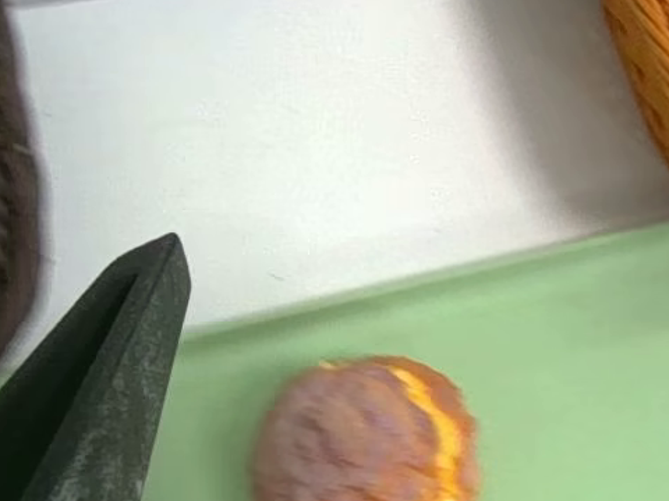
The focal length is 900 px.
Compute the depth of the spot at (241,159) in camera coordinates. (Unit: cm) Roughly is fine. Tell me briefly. 38 cm from the camera.
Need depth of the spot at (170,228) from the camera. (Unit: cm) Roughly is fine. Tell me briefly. I'd estimate 37 cm.
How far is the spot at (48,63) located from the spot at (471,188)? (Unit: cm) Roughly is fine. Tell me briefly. It's about 19 cm.
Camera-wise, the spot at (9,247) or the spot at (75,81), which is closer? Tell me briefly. The spot at (9,247).
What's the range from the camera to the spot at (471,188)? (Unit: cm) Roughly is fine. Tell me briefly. Looks like 38 cm.
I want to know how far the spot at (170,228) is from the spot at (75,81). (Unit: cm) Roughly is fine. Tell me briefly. Around 8 cm, point to point.
